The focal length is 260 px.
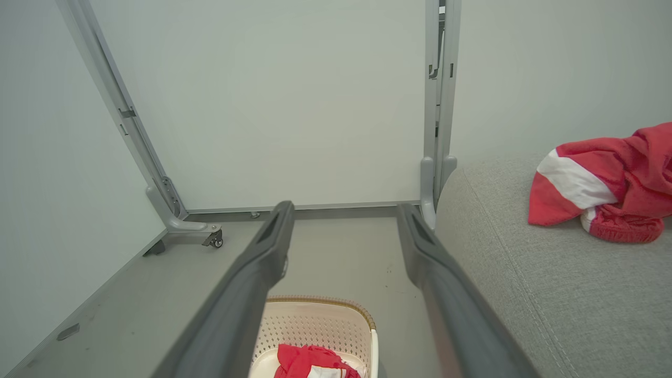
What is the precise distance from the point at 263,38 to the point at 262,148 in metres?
0.332

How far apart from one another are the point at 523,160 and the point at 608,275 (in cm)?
26.4

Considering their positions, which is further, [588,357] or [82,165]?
[82,165]

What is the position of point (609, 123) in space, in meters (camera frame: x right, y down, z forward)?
(0.757, -0.180, 0.673)

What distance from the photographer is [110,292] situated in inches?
32.32

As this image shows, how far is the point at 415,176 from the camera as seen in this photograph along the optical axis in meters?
0.843

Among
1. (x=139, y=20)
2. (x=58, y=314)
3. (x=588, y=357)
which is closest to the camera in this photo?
(x=588, y=357)

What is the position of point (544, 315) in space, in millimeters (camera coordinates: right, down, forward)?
(200, 121, 237)

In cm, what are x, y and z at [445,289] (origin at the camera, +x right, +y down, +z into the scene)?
(3.1, 2.8, 7.0)

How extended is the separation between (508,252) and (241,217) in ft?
3.286

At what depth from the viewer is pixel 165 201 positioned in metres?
0.913

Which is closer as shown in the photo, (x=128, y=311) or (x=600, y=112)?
(x=600, y=112)

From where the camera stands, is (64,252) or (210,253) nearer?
(64,252)

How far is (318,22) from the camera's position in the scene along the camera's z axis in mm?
676

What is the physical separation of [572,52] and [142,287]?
1405 millimetres

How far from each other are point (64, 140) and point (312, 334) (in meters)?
0.789

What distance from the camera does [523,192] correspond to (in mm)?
374

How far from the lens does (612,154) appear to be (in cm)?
26.0

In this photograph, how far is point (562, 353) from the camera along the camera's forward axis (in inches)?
8.21

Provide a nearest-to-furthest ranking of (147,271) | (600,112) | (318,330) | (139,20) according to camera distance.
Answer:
1. (318,330)
2. (600,112)
3. (139,20)
4. (147,271)

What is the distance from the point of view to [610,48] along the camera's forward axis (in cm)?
59.3

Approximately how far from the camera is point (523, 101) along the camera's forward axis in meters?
0.687

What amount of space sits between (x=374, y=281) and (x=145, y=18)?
99.7cm
